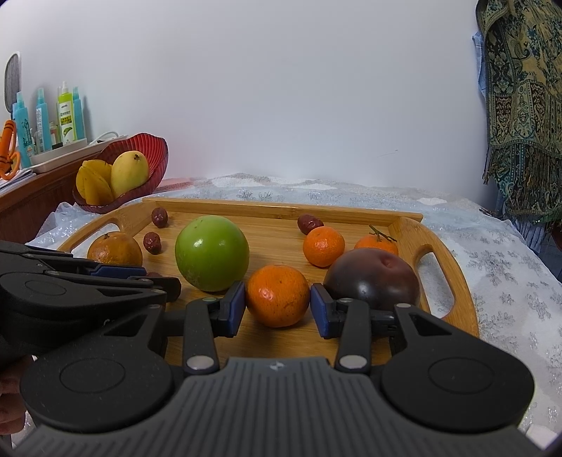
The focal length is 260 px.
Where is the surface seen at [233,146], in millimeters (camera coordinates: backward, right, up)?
(-601, -110, 187)

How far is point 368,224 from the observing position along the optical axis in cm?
29.2

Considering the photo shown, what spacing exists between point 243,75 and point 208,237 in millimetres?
488

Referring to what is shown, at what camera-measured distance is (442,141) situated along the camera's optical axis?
1.597 feet

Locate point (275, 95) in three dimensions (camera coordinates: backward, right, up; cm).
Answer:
(-53.0, -0.8, 28.6)

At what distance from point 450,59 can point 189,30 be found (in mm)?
612

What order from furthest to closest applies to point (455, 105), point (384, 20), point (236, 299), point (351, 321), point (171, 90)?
point (171, 90) > point (455, 105) > point (384, 20) > point (236, 299) > point (351, 321)

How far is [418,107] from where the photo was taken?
471 mm

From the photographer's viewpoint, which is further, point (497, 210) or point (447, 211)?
point (497, 210)

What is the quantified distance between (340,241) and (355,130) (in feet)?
1.307

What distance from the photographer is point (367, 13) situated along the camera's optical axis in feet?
1.310

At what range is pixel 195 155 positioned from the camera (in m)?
0.631

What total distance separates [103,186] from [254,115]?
0.358 m

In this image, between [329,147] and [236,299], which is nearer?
[236,299]

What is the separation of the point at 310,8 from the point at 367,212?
0.472m

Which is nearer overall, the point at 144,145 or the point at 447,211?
the point at 447,211

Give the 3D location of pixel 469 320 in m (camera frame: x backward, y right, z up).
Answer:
(-0.119, 0.114, -0.057)

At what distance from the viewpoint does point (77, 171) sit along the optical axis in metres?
0.449

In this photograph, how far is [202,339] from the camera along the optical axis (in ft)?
0.227

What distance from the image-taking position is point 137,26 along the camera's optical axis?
0.486 m

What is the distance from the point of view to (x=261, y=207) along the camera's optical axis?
315mm

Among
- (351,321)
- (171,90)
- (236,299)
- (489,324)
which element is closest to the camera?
(351,321)

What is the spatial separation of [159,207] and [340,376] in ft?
1.033
